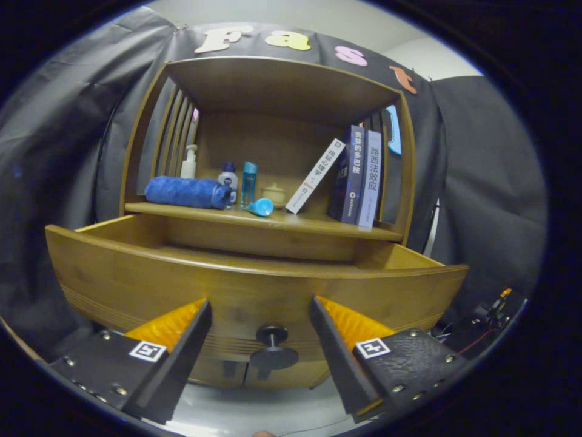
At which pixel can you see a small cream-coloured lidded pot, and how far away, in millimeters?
(274, 194), 541 millimeters

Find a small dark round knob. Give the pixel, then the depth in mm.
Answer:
(271, 335), 131 mm

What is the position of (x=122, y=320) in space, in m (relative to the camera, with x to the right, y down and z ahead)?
(-0.159, 0.114, 0.114)

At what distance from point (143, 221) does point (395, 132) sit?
3.296 ft

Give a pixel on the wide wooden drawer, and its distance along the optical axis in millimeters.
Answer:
[124,274], 115 millimeters

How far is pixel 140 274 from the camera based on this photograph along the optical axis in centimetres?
11.8

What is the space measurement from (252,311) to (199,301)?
4.1 centimetres

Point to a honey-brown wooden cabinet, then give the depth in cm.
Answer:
(269, 79), 36.8 cm

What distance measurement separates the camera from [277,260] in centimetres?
44.9

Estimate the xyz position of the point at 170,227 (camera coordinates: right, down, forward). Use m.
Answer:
(-0.290, 0.024, 0.415)

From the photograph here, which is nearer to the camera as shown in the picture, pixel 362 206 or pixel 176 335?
pixel 176 335

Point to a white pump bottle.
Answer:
(189, 163)

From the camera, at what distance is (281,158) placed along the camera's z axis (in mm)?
640

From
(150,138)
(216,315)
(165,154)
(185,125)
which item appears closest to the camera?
(216,315)

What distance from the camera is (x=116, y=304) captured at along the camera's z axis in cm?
11.3

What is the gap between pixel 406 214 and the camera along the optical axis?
353 millimetres

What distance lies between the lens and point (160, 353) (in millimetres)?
51

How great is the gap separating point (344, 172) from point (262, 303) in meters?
0.420

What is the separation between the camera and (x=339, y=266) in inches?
18.26

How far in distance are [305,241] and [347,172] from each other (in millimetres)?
211

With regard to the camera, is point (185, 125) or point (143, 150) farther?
point (143, 150)

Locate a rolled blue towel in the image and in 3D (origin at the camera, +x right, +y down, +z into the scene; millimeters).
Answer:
[186,192], at (-193, -59, 331)

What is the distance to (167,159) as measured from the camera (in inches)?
15.99
